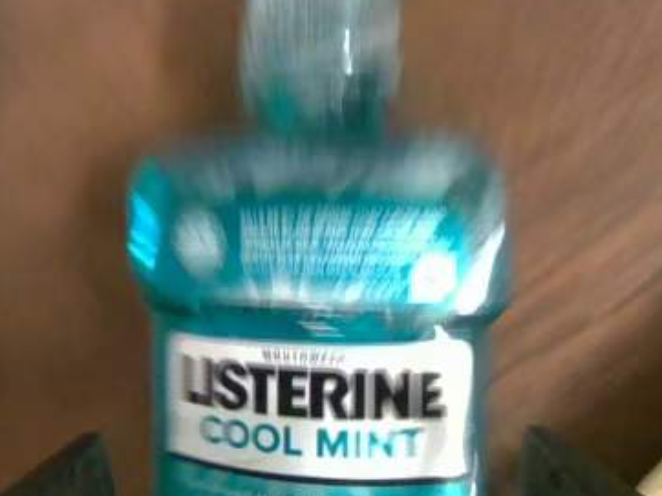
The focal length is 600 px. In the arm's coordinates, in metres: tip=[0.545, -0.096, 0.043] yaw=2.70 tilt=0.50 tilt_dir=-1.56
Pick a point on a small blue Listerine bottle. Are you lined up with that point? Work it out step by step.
Small blue Listerine bottle: at (319, 231)
Spot straight below the gripper: (327, 439)
Gap right in the image ≈ -0.002 m
Gap up in the image ≈ 0.038 m
Image right, in the arm's axes = (cos(yaw), sin(yaw)) = (cos(2.70), sin(2.70)) = (-0.904, 0.427)
Image up, in the arm's axes = (-sin(yaw), cos(yaw)) = (-0.427, -0.904)
Move = gap right × image right + gap up × image up = -0.002 × (-0.904, 0.427) + 0.038 × (-0.427, -0.904) = (-0.014, -0.035) m
New position = tip + move = (0.545, -0.096) + (-0.014, -0.035) = (0.531, -0.131) m
Length of the move = √((-0.014)² + (-0.035)²) = 0.038 m
Lined up (within 0.02 m)? 0.038 ≥ 0.02, so no
